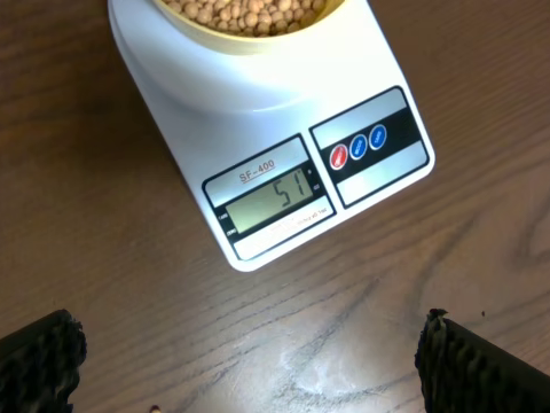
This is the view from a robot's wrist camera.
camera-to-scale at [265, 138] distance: 8.7in.
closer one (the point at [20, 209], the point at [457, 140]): The point at [20, 209].
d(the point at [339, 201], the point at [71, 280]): 6.8in.
